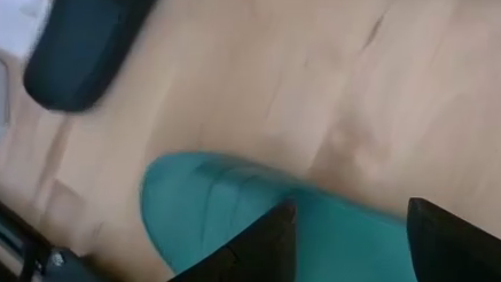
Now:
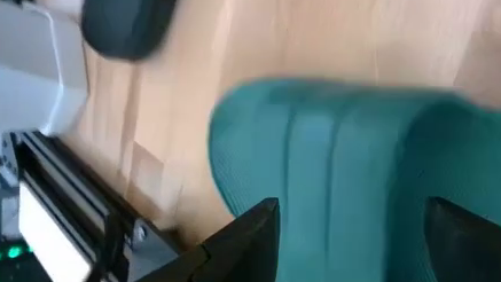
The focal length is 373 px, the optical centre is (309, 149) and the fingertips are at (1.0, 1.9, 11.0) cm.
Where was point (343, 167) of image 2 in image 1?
[241, 221]
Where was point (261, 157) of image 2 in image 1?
[187, 210]
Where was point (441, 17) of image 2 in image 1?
[306, 129]
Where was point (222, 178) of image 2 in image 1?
[150, 220]
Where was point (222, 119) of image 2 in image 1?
[156, 174]
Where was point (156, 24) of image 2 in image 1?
[98, 91]
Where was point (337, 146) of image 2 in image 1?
[238, 207]
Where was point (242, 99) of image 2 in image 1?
[176, 161]
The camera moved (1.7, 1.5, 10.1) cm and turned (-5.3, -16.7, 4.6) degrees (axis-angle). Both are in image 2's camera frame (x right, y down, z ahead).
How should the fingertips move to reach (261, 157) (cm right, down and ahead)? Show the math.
Match in image 1: (187, 210)
Lens distortion: small
Without the rotation = (187, 210) rotated by (5.3, 16.7, -4.6) degrees = (304, 178)
Shift in x = 304 − 261 = 43 px
Pixels from centre = 304 − 309 = -5 px
Depth = (focal length × move right − pixels from centre × move ahead) / shift = (373 × 1.7 − (-5) × 10.1) / 43 = (634.1 − (-50.5)) / 43 = 684.6 / 43 = 15.9 cm
Right of the camera = (x − centre x) × depth / focal length = (261 − 309) × 15.9 / 373 = -2.0 cm
Down from the camera = (y − centre y) × depth / focal length = (157 − 149) × 15.9 / 373 = 0.3 cm
Offset = (right, down, depth) − fingertips = (-2.0, 0.3, 15.9) − (1.0, 1.9, 11.0) = (-3.0, -1.6, 4.9) cm
Is that point where the fingertips would close? no
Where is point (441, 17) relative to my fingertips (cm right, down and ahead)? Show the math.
Match in image 1: (306, 129)
Lens distortion: small
Without the rotation = (306, 129) rotated by (5.3, 16.7, -4.6) degrees = (415, 88)
Shift in y = 88 − 17 = 71 px
Pixels from centre = 88 − 149 = -61 px
Depth = (focal length × move down − pixels from centre × move ahead) / shift = (373 × 1.5 − (-61) × 10.1) / 71 = (559.5 − (-616.1)) / 71 = 1175.6 / 71 = 16.6 cm
Right of the camera = (x − centre x) × depth / focal length = (441 − 309) × 16.6 / 373 = 5.9 cm
Down from the camera = (y − centre y) × depth / focal length = (17 − 149) × 16.6 / 373 = -5.9 cm
Offset = (right, down, depth) − fingertips = (5.9, -5.9, 16.6) − (1.0, 1.9, 11.0) = (4.9, -7.8, 5.6) cm
Is that point where the fingertips would close? no
